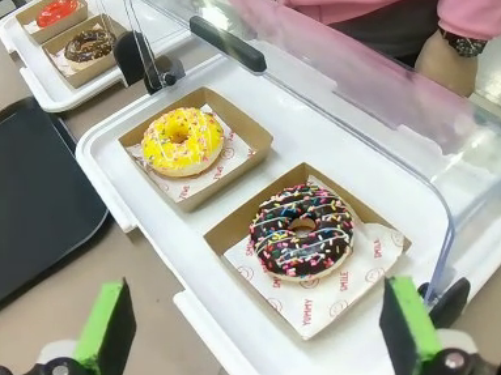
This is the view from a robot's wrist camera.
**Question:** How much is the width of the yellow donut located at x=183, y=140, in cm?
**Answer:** The yellow donut located at x=183, y=140: about 9.3 cm.

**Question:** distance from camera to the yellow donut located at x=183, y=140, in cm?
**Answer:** Maybe 53.6 cm.

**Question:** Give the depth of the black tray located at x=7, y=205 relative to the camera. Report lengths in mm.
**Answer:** It's roughly 556 mm from the lens.

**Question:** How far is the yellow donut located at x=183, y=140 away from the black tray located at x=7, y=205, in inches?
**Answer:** approx 9.9 in

